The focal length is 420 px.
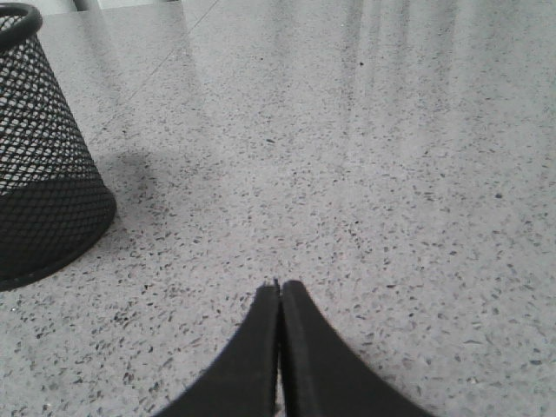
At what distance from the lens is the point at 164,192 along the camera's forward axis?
231 millimetres

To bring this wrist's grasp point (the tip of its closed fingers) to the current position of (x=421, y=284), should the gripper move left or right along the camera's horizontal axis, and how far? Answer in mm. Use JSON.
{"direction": "right", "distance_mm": 52}

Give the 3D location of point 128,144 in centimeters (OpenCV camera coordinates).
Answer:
(-9.9, -3.6, 27.7)

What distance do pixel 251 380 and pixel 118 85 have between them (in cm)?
34.2

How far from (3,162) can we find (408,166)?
0.182 m

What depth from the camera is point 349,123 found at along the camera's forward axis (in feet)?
0.865

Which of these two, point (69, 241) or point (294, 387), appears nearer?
point (294, 387)

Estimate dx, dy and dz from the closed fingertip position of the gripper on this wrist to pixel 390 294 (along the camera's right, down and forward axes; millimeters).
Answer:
(40, 3, 42)

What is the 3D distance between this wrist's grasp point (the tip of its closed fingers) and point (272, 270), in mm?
59

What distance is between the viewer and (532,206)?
186 millimetres

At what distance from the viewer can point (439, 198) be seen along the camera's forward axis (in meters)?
0.198

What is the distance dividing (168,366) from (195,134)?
0.165m

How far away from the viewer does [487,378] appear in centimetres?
13.0

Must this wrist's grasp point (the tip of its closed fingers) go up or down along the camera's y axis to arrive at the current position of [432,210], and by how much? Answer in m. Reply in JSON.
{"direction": "up", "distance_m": 0.027}

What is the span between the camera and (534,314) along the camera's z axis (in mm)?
145

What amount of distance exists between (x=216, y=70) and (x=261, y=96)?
7.1 cm

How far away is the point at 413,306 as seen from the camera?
0.505ft

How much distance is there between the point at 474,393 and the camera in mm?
127

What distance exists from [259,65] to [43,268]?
235mm

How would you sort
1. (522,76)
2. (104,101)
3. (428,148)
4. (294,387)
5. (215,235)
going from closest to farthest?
1. (294,387)
2. (215,235)
3. (428,148)
4. (522,76)
5. (104,101)

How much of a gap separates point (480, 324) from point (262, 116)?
7.44 inches

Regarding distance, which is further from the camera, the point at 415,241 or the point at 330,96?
the point at 330,96

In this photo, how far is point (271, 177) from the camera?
229mm

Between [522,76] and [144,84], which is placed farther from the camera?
[144,84]

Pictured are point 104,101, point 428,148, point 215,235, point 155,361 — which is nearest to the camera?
point 155,361

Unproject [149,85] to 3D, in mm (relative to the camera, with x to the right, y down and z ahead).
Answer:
(-108, -94, 351)

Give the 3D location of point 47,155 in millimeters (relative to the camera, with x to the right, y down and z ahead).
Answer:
(-98, -19, 180)
